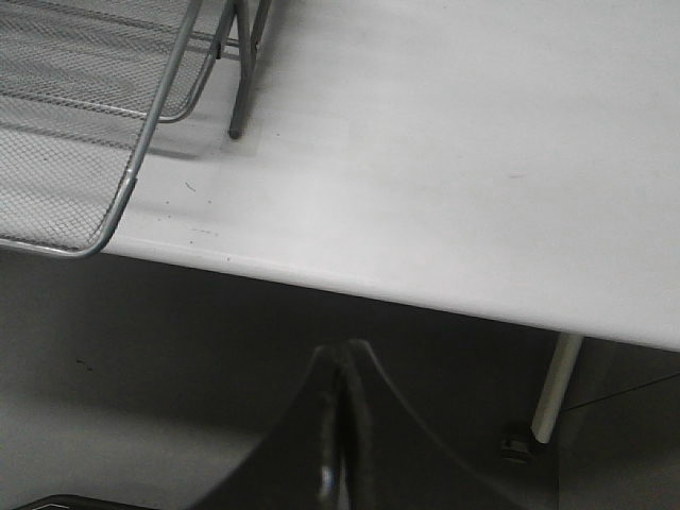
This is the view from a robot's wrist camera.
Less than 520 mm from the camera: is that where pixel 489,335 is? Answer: No.
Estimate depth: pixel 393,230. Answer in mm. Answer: About 422 mm.
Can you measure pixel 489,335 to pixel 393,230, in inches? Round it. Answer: About 30 in.
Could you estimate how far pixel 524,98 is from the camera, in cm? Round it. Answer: About 49 cm.
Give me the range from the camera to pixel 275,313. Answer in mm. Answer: About 1138 mm.
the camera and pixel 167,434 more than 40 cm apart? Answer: Yes.
